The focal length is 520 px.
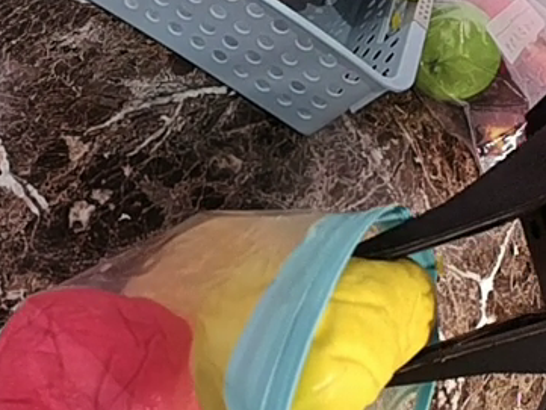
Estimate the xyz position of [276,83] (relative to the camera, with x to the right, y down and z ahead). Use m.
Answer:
(0.002, -0.068, 0.287)

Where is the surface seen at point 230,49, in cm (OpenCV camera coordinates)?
(-2.3, -8.5, 27.6)

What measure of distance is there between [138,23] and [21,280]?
15.8 centimetres

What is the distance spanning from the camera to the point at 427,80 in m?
0.363

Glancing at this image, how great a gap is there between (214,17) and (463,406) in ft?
0.964

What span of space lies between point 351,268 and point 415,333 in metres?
0.028

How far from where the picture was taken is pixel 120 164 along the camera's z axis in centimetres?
26.2

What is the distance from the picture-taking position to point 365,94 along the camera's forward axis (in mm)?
268

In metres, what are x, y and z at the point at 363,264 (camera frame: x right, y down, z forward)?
(0.021, 0.014, 0.119)

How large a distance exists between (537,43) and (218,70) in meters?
0.283

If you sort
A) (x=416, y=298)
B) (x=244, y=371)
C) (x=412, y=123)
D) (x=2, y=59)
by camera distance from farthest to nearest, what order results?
(x=412, y=123)
(x=2, y=59)
(x=416, y=298)
(x=244, y=371)

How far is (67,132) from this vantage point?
0.829ft

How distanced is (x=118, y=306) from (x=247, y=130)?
0.184m

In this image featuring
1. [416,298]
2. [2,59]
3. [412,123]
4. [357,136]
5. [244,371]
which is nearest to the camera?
[244,371]

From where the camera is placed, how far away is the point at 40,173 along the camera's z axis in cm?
23.9

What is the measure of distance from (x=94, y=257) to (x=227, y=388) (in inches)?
6.57

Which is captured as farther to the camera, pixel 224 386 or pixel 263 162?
pixel 263 162

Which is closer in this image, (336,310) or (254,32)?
(336,310)

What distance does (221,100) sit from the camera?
305 millimetres

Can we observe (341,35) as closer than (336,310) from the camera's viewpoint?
No

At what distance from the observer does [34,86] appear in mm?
251

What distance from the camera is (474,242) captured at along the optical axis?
37.7 cm

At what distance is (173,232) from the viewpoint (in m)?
0.257
